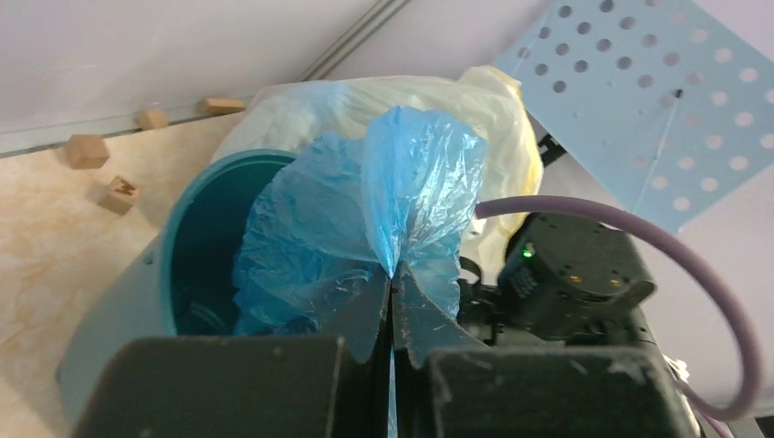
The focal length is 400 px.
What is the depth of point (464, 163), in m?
0.152
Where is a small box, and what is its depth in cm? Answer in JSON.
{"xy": [87, 154], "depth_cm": 44.7}
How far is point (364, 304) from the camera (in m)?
0.102
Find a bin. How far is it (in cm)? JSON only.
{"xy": [168, 298], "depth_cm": 21.1}
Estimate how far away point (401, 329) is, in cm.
8.5
